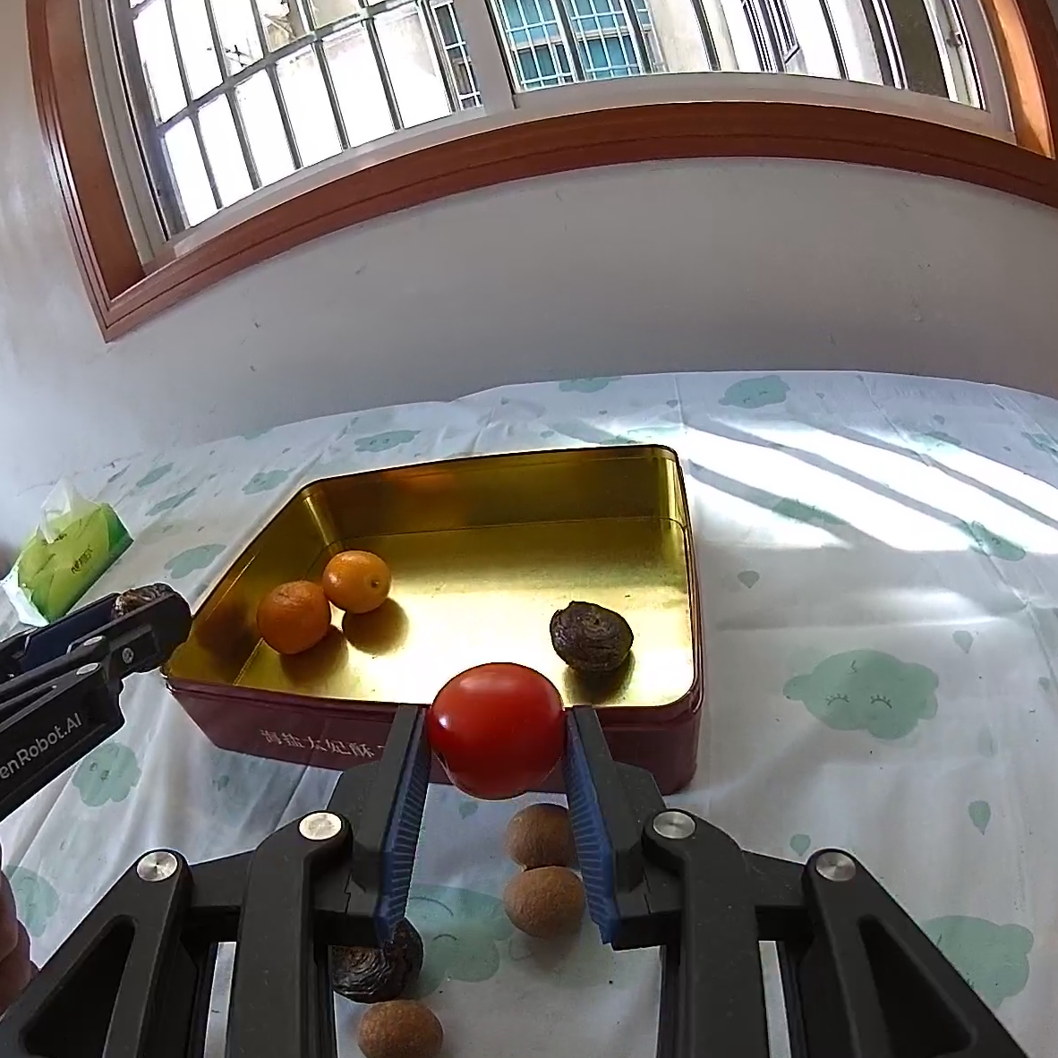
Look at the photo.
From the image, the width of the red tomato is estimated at 1 in.
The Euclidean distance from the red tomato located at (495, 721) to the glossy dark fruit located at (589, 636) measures 5 in.
